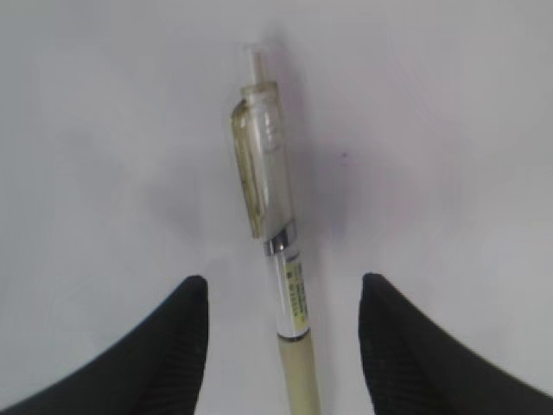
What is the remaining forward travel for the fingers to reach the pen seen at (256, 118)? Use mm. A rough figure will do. About 22 millimetres along the axis.
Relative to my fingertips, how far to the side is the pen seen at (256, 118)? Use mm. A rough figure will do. Best guess: 8 millimetres to the left.
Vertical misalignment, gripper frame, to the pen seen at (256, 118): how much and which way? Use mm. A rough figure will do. Jog 49 millimetres up.
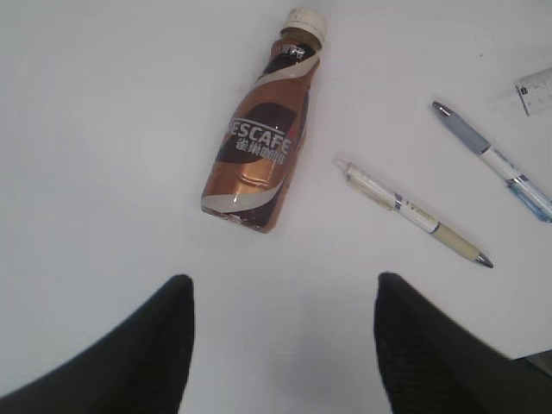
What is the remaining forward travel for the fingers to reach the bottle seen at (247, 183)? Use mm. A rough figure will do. About 169 millimetres along the axis.
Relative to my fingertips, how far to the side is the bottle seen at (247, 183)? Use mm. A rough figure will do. Best guess: 23 millimetres to the left.
